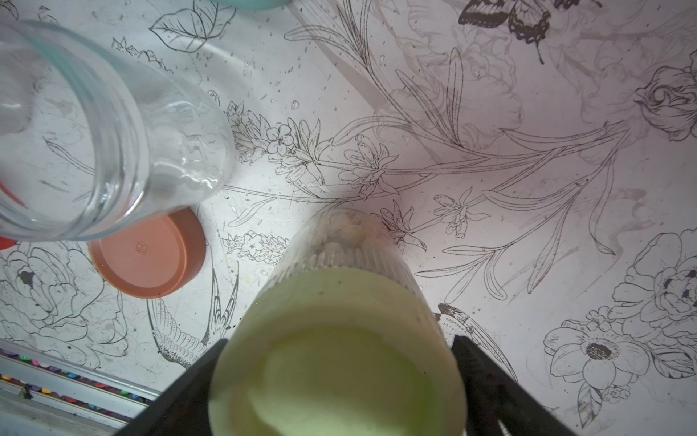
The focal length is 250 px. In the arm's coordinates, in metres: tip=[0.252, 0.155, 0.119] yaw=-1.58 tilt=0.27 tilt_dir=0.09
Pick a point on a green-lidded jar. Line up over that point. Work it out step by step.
Green-lidded jar: at (337, 360)
Where the gripper would land: (344, 353)
Offset right in the image ≈ -0.001 m
Offset up in the image ≈ 0.015 m (measured parallel to the ground, though from here the point appears below the landing spot)
Image right, in the arm's axes = (cos(yaw), sin(yaw)) = (cos(-1.58), sin(-1.58)) = (-0.009, -1.000)
Image up, in the arm's axes = (-sin(yaw), cos(yaw)) = (1.000, -0.009)
Move = offset right × image right + offset up × image up = -0.001 × (-0.009, -1.000) + 0.015 × (1.000, -0.009) = (0.015, 0.001) m
Target = tip + move = (0.252, 0.155) + (0.015, 0.001) = (0.267, 0.156) m
Length of the move = √(0.015² + 0.001²) = 0.015 m
Lined up to begin with (within 0.02 m)? 0.015 < 0.02, so yes
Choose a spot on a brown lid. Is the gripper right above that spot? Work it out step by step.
Brown lid: at (149, 259)
Where the gripper would land: (344, 353)
Offset right in the image ≈ -0.159 m
Offset up in the image ≈ -0.003 m
Image right, in the arm's axes = (cos(yaw), sin(yaw)) = (cos(-1.58), sin(-1.58)) = (-0.009, -1.000)
Image up, in the arm's axes = (-sin(yaw), cos(yaw)) = (1.000, -0.009)
Move = offset right × image right + offset up × image up = -0.159 × (-0.009, -1.000) + (-0.003) × (1.000, -0.009) = (-0.002, 0.159) m
Target = tip + move = (0.252, 0.155) + (-0.002, 0.159) = (0.250, 0.314) m
Length of the move = √((-0.002)² + 0.159²) = 0.159 m
Lined up (within 0.02 m)? 0.159 ≥ 0.02, so no
